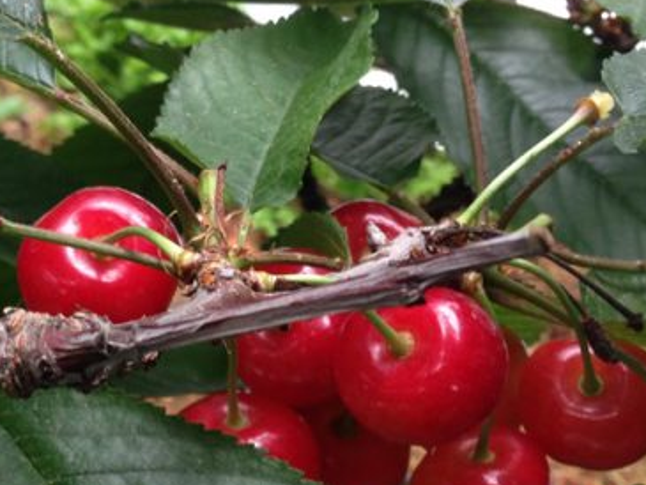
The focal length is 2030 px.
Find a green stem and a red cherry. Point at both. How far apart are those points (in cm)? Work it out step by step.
Green stem: pixel (126, 131), depth ≈ 26.2 cm
Red cherry: pixel (425, 372), depth ≈ 25.8 cm
Gap in the image plane ≈ 4.9 cm
Depth gap = 26.2 − 25.8 = 0.4 cm
Straight-line distance = √(gap in the image plane² + depth gap²) = √(4.9² + 0.4²) = 4.9 cm
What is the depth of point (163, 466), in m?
0.241
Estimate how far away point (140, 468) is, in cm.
24.0
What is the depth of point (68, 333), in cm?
22.6
